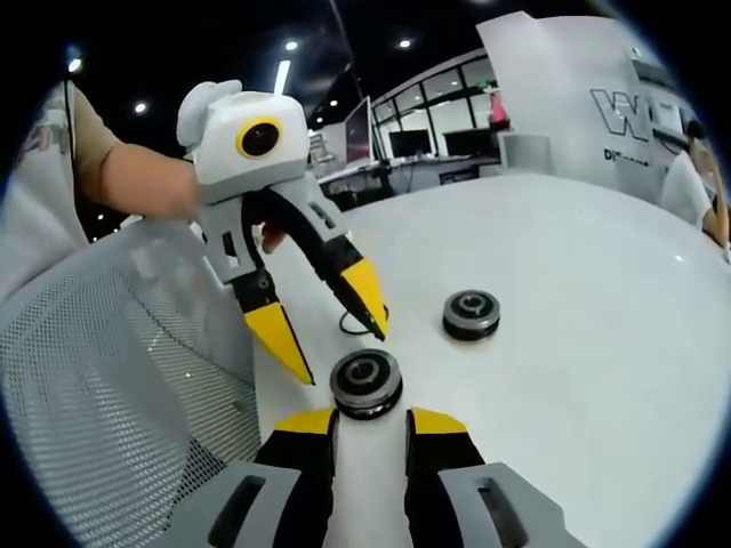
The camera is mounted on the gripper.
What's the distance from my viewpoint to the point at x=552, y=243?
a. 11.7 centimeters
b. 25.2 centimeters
b

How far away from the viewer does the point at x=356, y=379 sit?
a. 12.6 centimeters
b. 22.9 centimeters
a

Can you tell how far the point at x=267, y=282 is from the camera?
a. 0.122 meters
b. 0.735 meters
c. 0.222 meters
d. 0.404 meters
a

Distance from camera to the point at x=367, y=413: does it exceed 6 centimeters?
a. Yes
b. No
a

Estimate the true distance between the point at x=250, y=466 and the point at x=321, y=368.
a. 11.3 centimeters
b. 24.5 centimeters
a

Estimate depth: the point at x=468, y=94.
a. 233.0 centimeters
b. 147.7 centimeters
a

